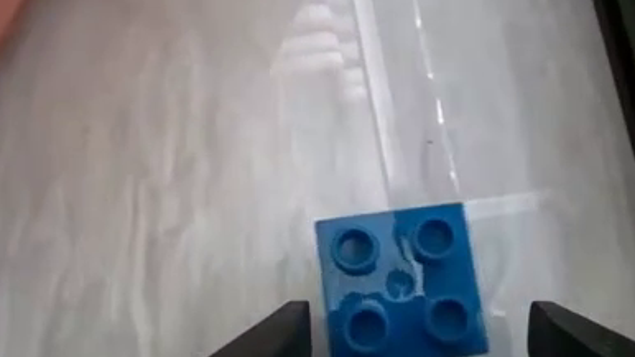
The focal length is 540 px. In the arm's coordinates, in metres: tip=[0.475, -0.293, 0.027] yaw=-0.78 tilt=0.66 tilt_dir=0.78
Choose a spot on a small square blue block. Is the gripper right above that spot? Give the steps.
Small square blue block: pixel (403, 306)
Where the gripper would land: (411, 331)
Offset right in the picture ~ -0.001 m
Offset up in the picture ~ 0.004 m
Picture right, in the arm's axes = (cos(yaw), sin(yaw)) = (cos(-0.78), sin(-0.78)) = (0.711, -0.703)
Picture up, in the arm's axes = (-sin(yaw), cos(yaw)) = (0.703, 0.711)
Move = offset right * picture right + offset up * picture up = -0.001 * (0.711, -0.703) + 0.004 * (0.703, 0.711) = (0.002, 0.004) m
New position = tip + move = (0.475, -0.293) + (0.002, 0.004) = (0.477, -0.289) m
Length of the move = sqrt(0.002**2 + 0.004**2) = 0.004 m
Lined up (within 0.02 m)? 0.004 < 0.02, so yes
